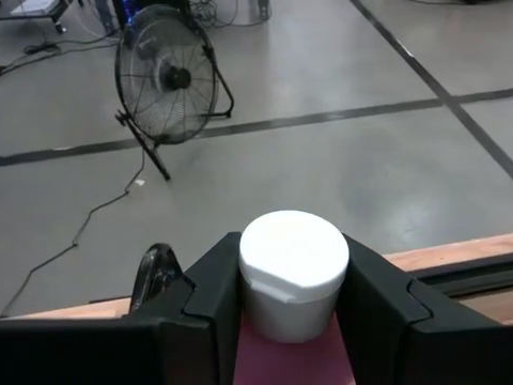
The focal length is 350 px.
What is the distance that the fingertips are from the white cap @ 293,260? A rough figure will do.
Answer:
26 mm
